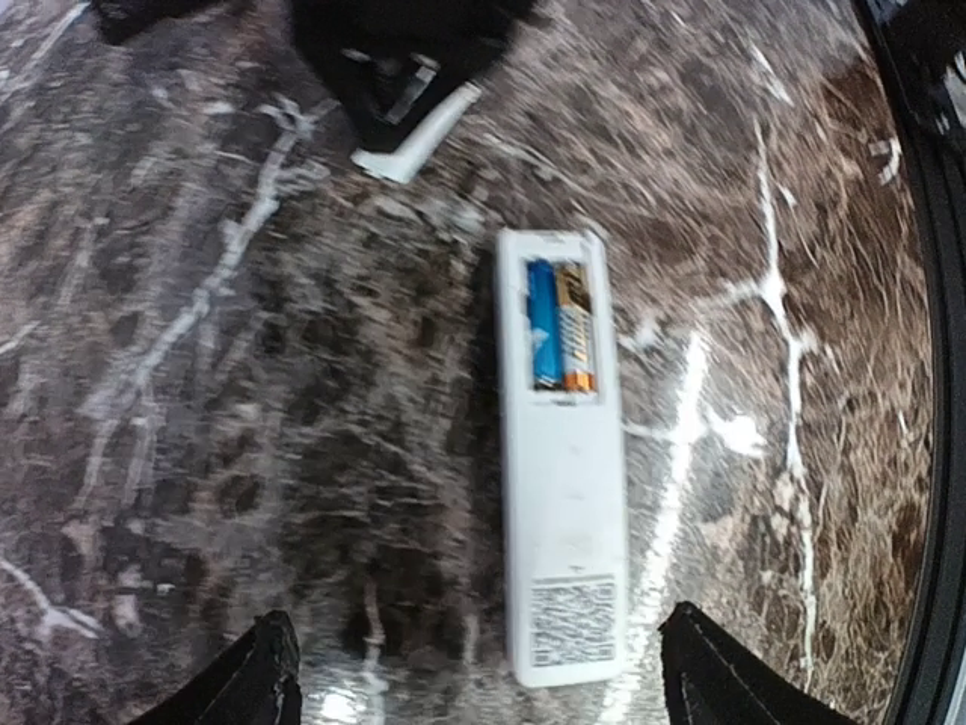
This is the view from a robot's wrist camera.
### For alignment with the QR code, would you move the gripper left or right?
Right.

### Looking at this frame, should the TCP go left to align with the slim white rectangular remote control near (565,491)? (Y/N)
N.

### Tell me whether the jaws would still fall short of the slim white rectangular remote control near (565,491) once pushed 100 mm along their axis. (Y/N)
N.

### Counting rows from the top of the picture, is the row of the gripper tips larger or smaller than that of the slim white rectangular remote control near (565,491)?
Larger.

